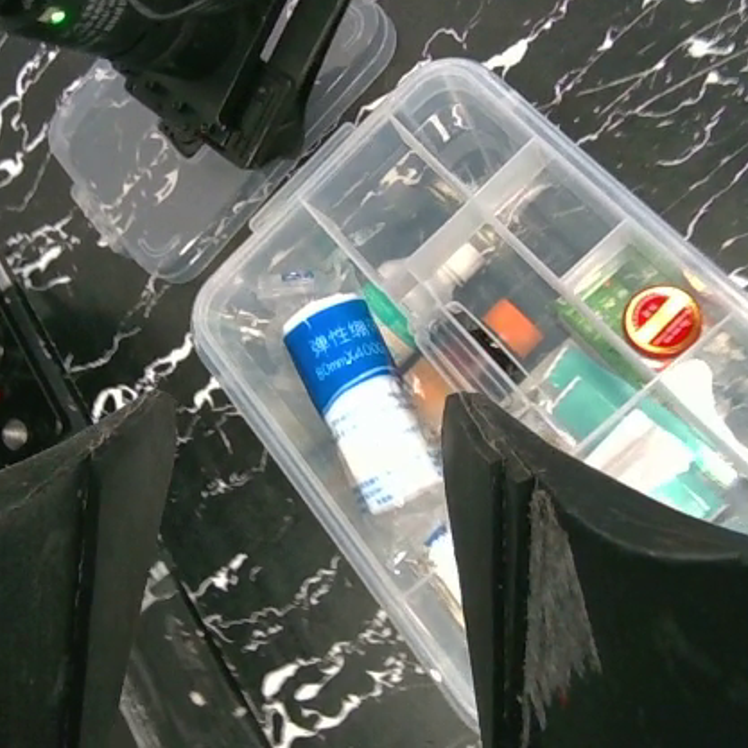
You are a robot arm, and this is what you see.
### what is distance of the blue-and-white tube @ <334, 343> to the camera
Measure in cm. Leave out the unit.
26.4

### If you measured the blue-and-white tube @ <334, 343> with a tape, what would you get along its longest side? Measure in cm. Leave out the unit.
8.1

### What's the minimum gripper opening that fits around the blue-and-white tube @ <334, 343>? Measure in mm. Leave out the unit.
30

